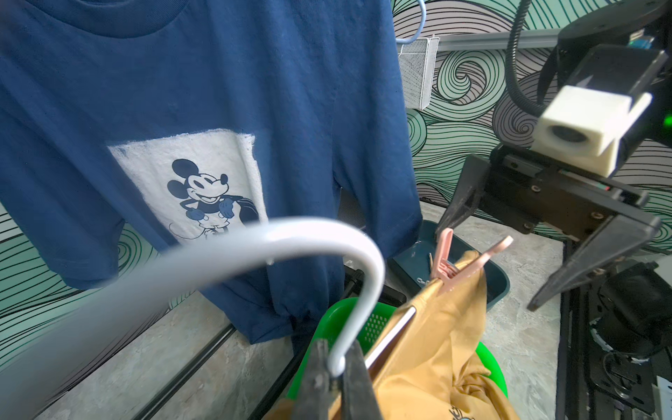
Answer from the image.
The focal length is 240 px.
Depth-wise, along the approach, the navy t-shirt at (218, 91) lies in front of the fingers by 19.0 centimeters.
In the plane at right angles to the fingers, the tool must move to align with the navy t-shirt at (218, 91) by 10.8 centimeters to the left and 8.5 centimeters up.
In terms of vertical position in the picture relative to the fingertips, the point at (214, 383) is further down.
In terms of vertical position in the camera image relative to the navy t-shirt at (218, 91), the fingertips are further down.
